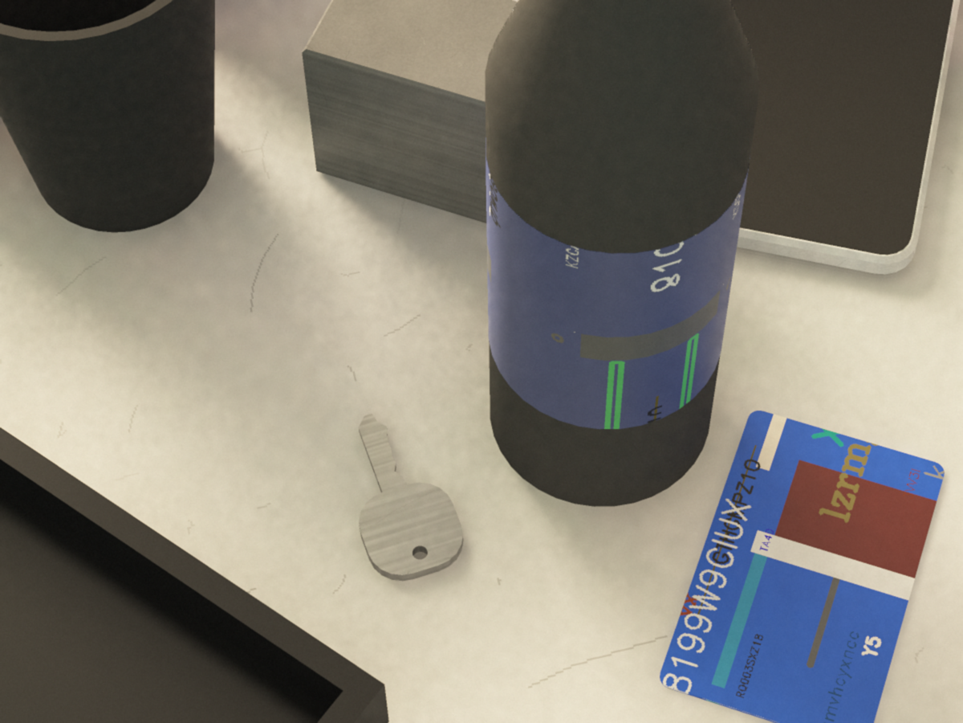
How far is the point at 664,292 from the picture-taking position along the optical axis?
0.494 meters

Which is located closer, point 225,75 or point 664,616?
point 664,616

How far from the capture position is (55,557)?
56.6cm

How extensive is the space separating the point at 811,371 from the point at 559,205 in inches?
5.99

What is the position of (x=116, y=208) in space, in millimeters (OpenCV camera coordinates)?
(-103, -43, 613)

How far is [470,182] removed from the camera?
0.611 metres

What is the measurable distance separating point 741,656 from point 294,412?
0.138m

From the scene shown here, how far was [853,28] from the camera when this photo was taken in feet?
2.142

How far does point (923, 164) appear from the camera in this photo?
24.61 inches

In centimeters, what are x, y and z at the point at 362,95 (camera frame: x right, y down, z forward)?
(-3.3, -7.3, 59.7)

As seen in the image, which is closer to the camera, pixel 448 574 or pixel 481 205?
pixel 448 574

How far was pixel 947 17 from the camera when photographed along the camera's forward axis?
0.655 m

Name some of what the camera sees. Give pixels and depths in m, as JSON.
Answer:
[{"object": "key", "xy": [404, 516], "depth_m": 0.570}]

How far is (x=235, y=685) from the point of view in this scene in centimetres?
54.5

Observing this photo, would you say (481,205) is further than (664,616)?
Yes

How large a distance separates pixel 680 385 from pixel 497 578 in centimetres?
7.4

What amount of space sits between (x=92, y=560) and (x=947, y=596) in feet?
0.725

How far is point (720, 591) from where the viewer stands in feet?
1.839
